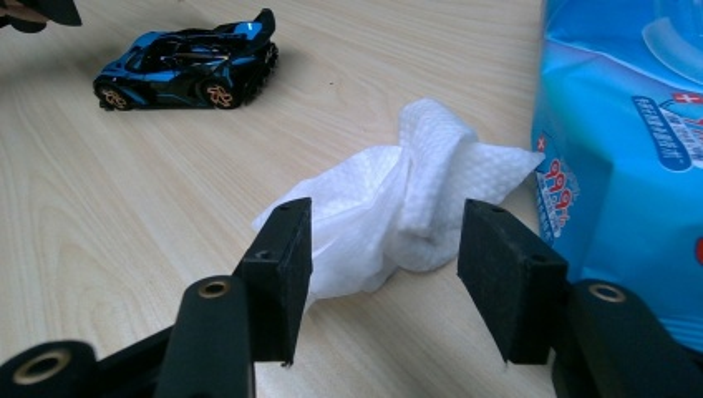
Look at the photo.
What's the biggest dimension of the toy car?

131 mm

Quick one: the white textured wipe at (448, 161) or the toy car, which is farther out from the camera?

the toy car

